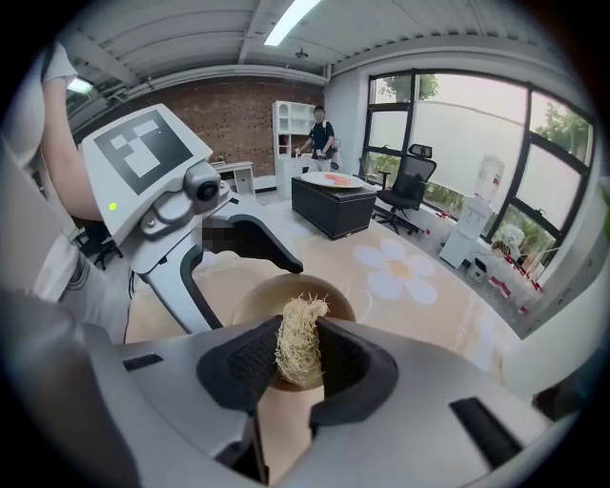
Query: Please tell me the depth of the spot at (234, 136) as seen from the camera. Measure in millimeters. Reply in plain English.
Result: The camera is 2270 millimeters from the spot at (234, 136).
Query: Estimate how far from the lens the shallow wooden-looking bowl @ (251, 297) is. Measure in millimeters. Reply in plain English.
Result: 145 millimeters from the camera.
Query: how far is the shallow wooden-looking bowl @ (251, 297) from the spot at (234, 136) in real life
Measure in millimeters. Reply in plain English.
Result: approx 3310 millimeters
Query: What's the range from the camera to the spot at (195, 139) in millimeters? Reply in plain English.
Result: Maybe 90 millimeters.
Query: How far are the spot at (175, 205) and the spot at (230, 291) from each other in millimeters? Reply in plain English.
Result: Around 151 millimeters.
